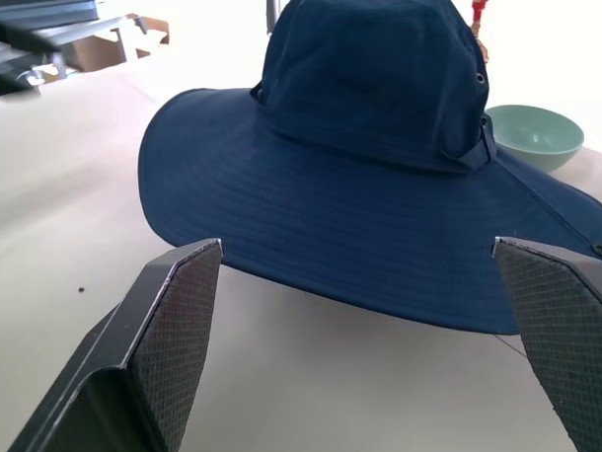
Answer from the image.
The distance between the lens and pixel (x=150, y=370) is 6.2 centimetres.
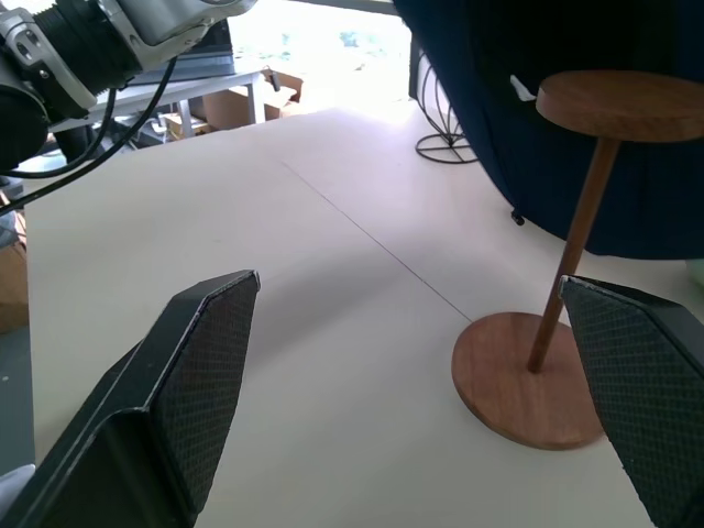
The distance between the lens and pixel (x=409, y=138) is 81.2 centimetres.
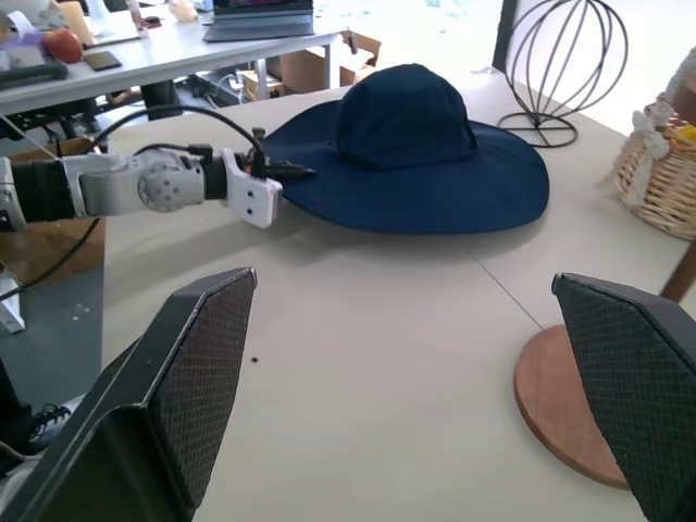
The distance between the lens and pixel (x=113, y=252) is 49.3 centimetres.
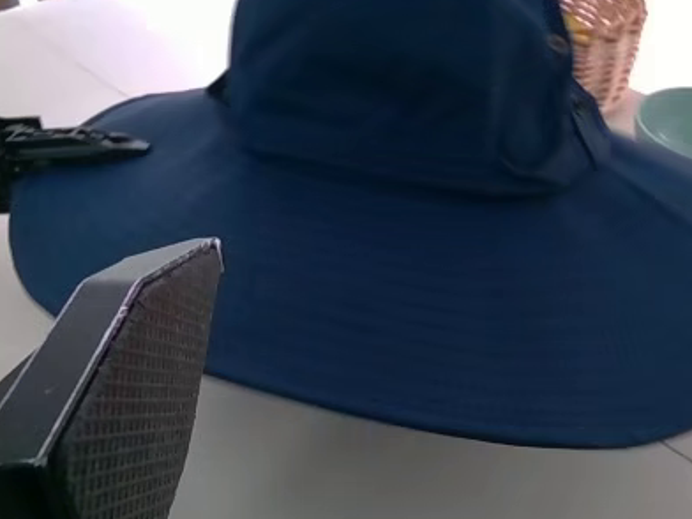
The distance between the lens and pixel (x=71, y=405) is 6.3 centimetres.
